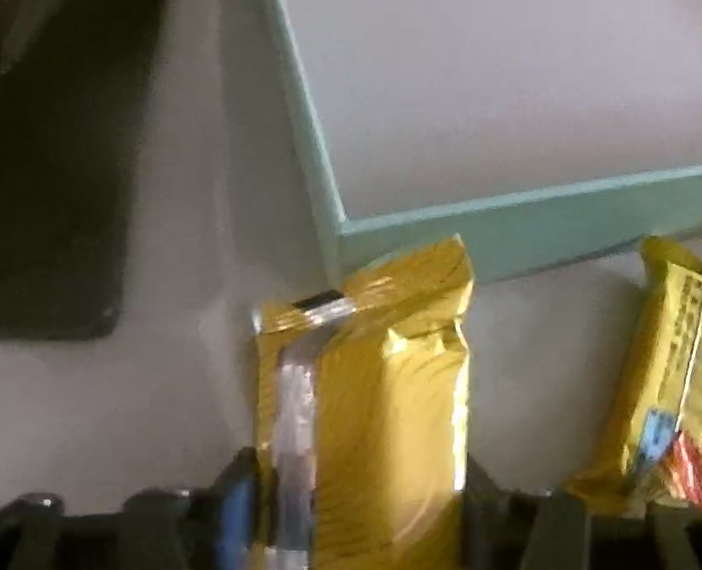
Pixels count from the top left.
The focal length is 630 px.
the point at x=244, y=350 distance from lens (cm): 17.1
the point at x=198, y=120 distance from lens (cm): 19.4
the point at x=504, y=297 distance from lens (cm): 18.6
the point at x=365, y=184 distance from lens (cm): 19.4
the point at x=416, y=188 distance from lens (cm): 19.5
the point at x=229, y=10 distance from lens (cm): 21.2
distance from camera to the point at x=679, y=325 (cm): 15.5
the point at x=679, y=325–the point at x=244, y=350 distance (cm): 12.1
